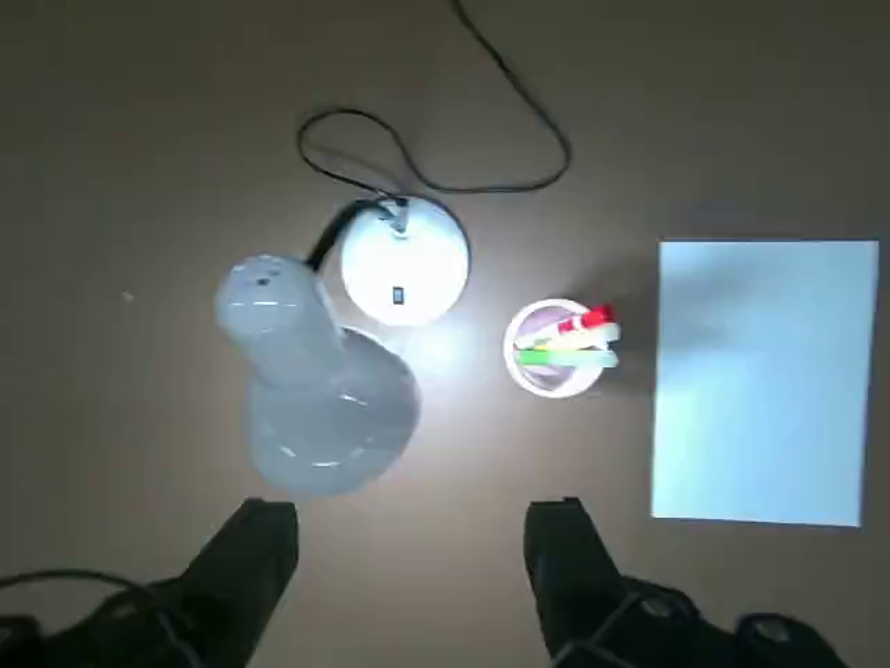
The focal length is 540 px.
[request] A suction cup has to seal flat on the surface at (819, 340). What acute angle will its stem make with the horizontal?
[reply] approximately 90 deg
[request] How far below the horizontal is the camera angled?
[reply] approximately 83 deg
